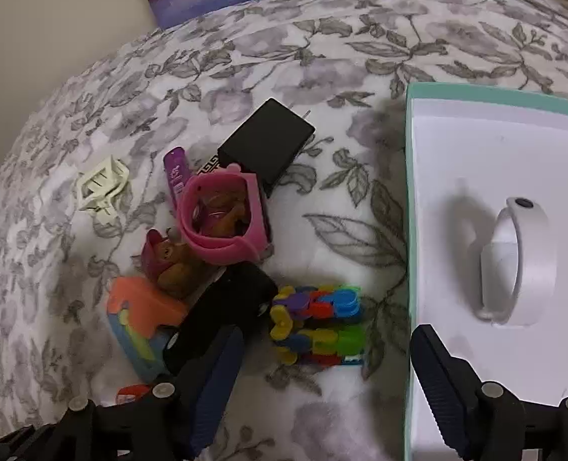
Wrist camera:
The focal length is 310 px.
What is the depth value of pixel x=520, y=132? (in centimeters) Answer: 16.5
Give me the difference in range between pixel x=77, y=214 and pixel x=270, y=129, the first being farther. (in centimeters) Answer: 8.9
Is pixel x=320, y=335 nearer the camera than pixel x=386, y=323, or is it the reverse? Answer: pixel x=320, y=335
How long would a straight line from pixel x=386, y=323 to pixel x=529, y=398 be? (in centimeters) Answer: 9.3
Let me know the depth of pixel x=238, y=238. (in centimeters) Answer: 14.2
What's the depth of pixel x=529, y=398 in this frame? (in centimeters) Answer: 10.3
